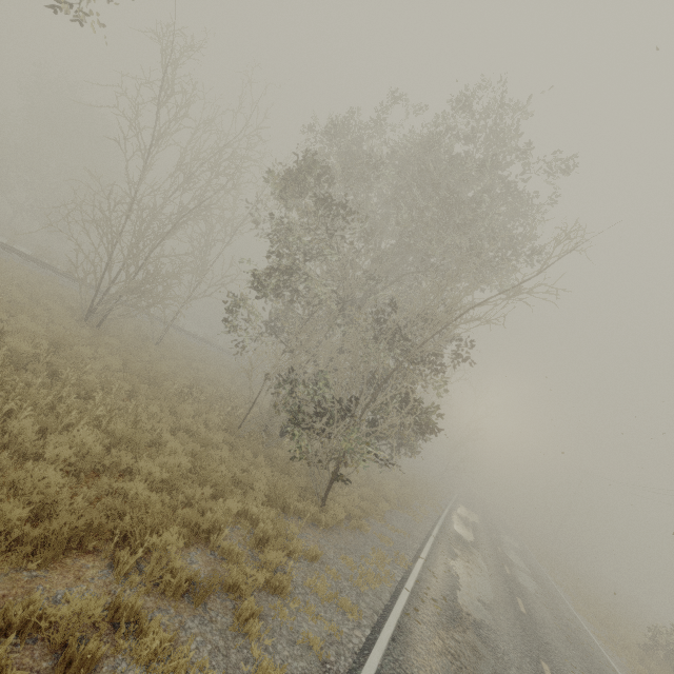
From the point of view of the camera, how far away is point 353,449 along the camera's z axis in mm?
10008

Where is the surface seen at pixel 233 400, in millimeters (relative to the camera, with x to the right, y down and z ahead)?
(-5084, 3122, 16516)

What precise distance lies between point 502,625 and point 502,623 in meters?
0.09

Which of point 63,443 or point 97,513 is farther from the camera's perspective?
point 63,443

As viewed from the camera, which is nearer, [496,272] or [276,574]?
[276,574]

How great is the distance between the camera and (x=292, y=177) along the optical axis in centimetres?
1148

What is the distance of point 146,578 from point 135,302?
1647cm

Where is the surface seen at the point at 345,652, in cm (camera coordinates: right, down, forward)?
(15, 517, 552)

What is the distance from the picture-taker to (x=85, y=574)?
4.32 metres

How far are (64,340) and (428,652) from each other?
1281cm

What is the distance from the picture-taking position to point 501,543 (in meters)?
23.9

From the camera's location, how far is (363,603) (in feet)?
23.7

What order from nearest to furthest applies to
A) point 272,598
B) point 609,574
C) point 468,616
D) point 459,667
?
point 272,598 → point 459,667 → point 468,616 → point 609,574

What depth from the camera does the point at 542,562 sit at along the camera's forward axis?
2797cm

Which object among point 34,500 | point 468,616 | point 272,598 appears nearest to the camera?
point 34,500

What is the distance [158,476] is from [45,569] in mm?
2708

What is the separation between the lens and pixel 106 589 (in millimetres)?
4262

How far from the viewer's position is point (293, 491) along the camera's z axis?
10008mm

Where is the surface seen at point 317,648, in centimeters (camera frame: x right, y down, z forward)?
(-30, 482, 522)

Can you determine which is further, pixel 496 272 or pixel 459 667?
pixel 496 272
